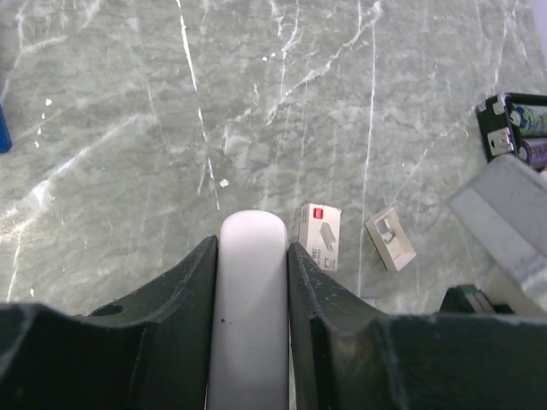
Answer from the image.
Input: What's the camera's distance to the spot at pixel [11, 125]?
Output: about 211 millimetres
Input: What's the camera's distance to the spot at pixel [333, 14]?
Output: about 357 millimetres
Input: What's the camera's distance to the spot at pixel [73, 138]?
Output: about 227 millimetres
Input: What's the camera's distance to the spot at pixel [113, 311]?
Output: about 74 millimetres
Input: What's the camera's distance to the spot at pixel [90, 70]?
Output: about 238 millimetres
